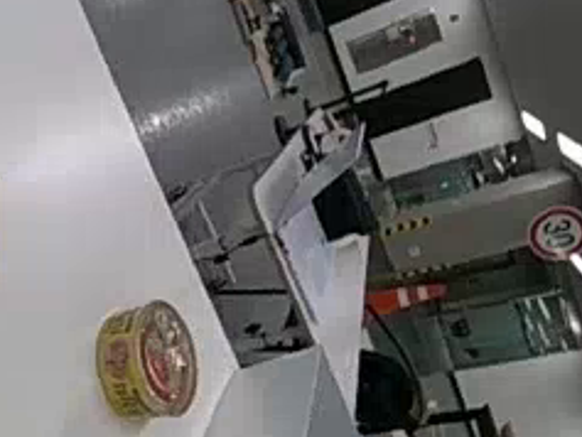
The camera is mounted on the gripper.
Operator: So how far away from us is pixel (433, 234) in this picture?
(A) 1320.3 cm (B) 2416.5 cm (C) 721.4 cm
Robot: C
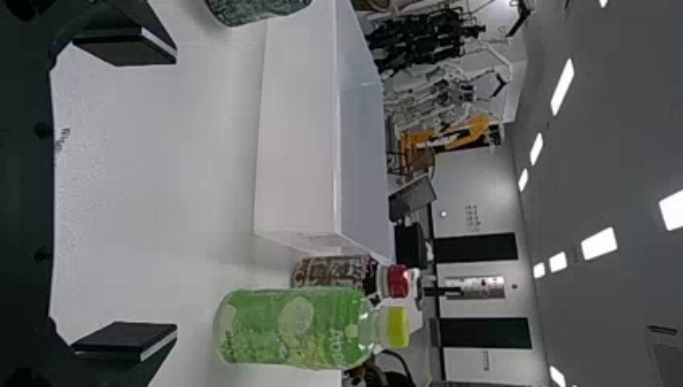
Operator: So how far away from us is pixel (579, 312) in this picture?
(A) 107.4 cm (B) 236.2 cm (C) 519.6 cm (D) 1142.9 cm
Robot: C
